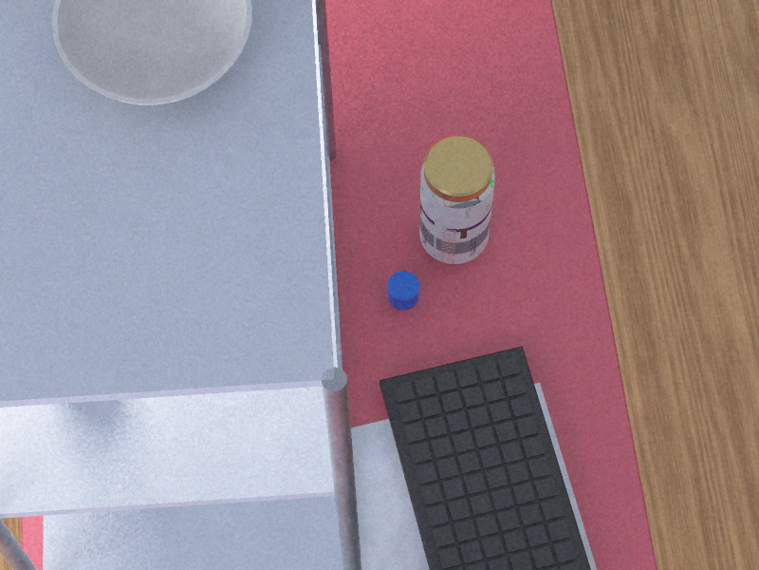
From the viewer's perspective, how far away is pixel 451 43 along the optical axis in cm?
171.7

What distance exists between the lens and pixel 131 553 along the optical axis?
4.287ft

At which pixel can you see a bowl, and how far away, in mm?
(150, 45), 1019 mm

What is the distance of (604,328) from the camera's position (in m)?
1.60

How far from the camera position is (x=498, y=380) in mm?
1563

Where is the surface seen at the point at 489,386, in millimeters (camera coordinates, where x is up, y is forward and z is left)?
(-88, 1558, -95)

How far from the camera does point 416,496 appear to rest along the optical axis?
4.991ft

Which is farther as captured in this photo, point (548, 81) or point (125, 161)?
point (548, 81)

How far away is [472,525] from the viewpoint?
150.7cm

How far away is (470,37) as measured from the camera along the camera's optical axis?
1.72m

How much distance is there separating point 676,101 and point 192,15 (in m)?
1.62

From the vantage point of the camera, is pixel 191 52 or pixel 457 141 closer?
pixel 191 52

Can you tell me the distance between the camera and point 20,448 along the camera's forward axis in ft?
3.72

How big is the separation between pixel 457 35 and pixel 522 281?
26.4 centimetres

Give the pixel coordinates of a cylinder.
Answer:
[403,290]

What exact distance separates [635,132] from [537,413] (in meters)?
1.06

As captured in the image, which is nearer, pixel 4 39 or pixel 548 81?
pixel 4 39

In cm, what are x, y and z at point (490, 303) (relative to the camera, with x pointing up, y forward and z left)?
(-1.7, 160.7, -10.0)

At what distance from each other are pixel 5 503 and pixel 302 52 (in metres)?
0.34
